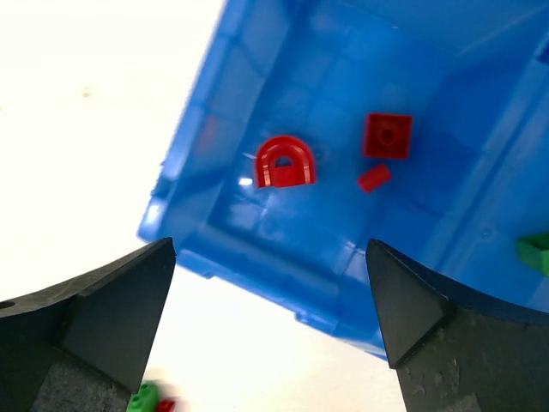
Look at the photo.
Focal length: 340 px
Question: Is the square brick @ (386, 136)'s pixel column index in the image lower than the arch-shaped brick @ (285, 162)'s?
Answer: no

Question: From the camera's view, which side of the green brick @ (536, 251) should you push, left or right, to slide it away from the square brick @ (386, 136)?
Answer: left

Question: With pixel rows counted downward from the top edge, which has the larger row number, the green brick @ (536, 251) or the square brick @ (386, 136)?
Answer: the green brick

Question: Suppose you tipped the photo onto its side so its top edge faced right. Which of the green brick @ (536, 251) or the square brick @ (386, 136) would sit nearer the left edge?
Answer: the green brick

Question: If you average the pixel positions of the arch-shaped brick @ (285, 162) and the green brick @ (536, 251), is the result to the left or right of the green brick @ (536, 251)?
Answer: left

